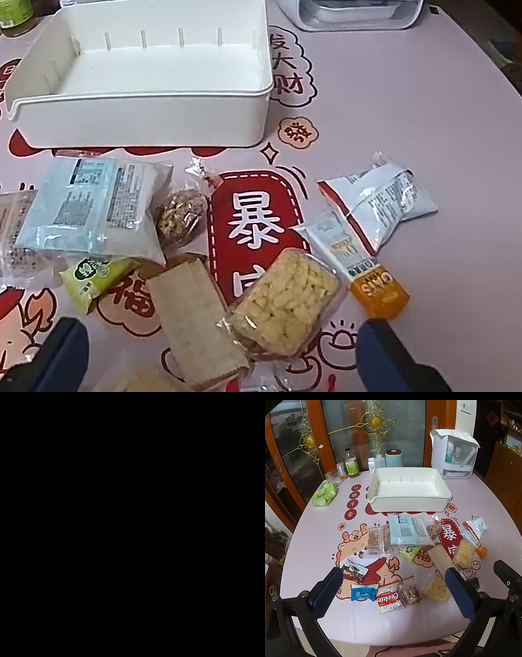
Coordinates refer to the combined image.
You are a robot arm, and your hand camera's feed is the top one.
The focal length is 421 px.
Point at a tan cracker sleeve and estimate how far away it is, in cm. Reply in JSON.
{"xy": [197, 322], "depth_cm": 34.3}
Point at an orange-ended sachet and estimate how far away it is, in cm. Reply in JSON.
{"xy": [365, 270], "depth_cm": 36.0}
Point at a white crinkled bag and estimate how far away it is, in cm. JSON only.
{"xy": [379, 201], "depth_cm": 37.7}
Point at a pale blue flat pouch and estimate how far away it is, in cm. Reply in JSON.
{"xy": [97, 212], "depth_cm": 36.7}
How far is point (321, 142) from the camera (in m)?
0.49
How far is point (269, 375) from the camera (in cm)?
32.6
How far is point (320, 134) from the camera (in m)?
0.50
